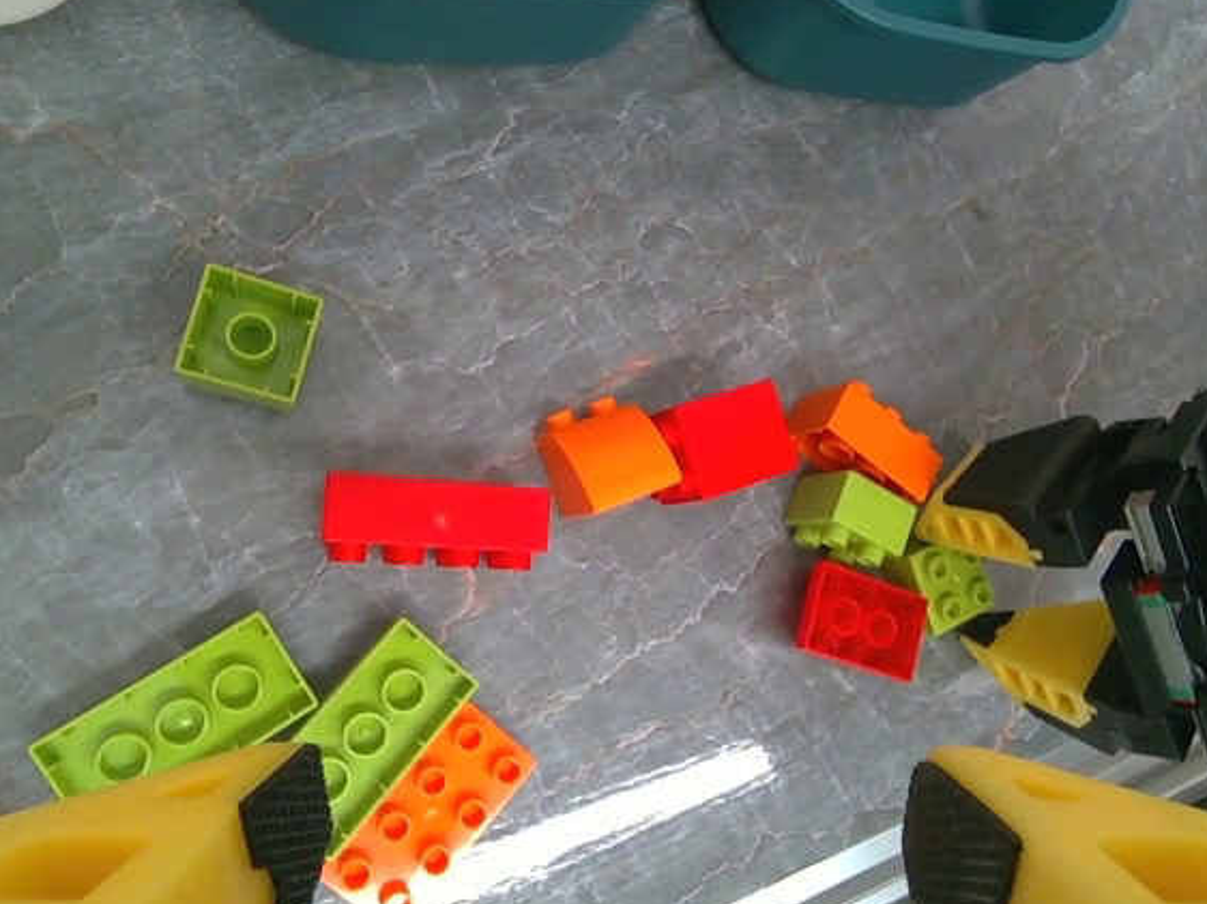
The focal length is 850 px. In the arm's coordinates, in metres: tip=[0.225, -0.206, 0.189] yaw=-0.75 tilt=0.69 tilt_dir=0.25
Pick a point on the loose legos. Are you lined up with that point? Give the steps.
Loose legos: at (714, 439)
Going straight down, the gripper lands at: (388, 652)
Gap right in the image ≈ 0.097 m
Gap up in the image ≈ 0.064 m
Image right, in the arm's axes = (cos(yaw), sin(yaw)) = (cos(-0.75), sin(-0.75)) = (0.732, -0.682)
Image up, in the arm's axes = (-sin(yaw), cos(yaw)) = (0.682, 0.732)
Move = gap right · image right + gap up · image up = 0.097 · (0.732, -0.682) + 0.064 · (0.682, 0.732) = (0.115, -0.019) m
Target = tip + move = (0.225, -0.206) + (0.115, -0.019) = (0.340, -0.225) m
Distance to move = √(0.115² + (-0.019)²) = 0.117 m
Lined up (within 0.02 m)? 0.117 ≥ 0.02, so no
